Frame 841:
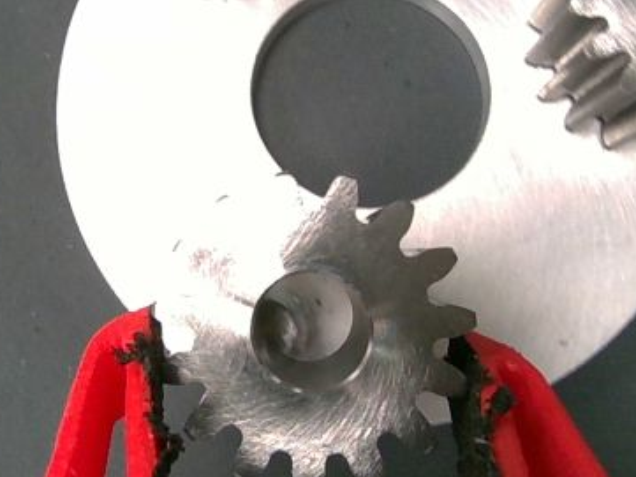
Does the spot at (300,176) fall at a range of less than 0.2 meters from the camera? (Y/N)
Y
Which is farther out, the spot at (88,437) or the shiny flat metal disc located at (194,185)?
the shiny flat metal disc located at (194,185)
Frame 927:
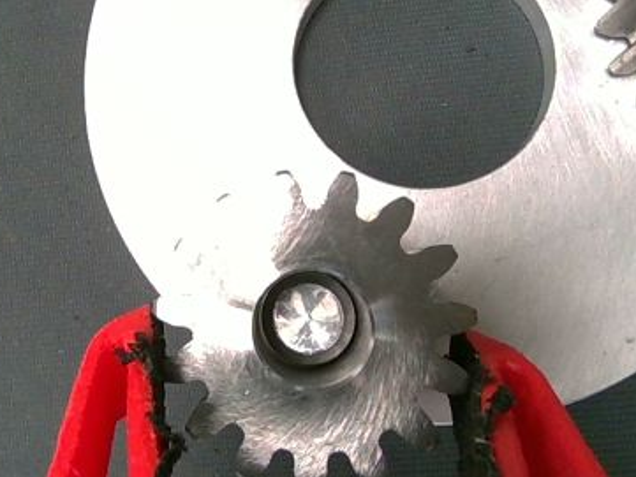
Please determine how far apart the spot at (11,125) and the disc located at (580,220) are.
~0.114 meters
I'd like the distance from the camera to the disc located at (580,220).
~0.130 meters
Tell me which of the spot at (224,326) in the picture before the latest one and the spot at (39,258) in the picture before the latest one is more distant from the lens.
the spot at (39,258) in the picture before the latest one
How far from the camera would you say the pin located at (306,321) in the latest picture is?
~0.086 meters
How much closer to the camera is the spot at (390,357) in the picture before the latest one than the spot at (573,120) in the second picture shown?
0.045 meters
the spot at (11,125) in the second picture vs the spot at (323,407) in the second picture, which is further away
the spot at (11,125) in the second picture
